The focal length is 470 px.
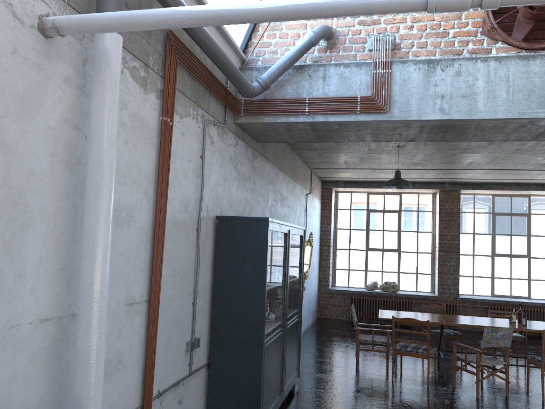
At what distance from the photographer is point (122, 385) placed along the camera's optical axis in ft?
10.7

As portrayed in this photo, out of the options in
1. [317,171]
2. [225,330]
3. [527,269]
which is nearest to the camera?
[225,330]

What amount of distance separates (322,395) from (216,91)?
426cm

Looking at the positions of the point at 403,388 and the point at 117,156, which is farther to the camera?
the point at 403,388

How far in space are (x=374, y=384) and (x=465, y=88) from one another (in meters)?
4.45

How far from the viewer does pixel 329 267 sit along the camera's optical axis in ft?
44.0

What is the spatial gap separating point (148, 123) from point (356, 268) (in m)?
11.3

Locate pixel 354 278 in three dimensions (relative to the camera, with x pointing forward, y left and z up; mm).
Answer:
(13987, -2437, -2200)

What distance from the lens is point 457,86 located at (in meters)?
5.01

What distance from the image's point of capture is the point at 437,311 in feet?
41.5

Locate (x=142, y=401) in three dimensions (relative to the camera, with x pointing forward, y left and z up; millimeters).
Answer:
(3557, 977, -1486)

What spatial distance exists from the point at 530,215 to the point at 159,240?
12358 mm

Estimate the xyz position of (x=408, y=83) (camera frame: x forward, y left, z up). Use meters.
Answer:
(5.13, -1.48, 1.31)

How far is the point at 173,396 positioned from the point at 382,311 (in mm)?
5280

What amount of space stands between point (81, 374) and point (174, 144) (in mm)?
2085

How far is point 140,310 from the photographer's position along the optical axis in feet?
11.4

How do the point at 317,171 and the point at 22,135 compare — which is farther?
the point at 317,171

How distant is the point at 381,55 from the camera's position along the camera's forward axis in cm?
533

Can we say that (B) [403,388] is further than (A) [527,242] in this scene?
No

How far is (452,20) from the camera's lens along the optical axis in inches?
204

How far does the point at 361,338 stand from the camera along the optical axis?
8232mm

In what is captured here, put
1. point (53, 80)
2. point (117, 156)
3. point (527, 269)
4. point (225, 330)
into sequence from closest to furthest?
point (53, 80) → point (117, 156) → point (225, 330) → point (527, 269)

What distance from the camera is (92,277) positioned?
97.8 inches
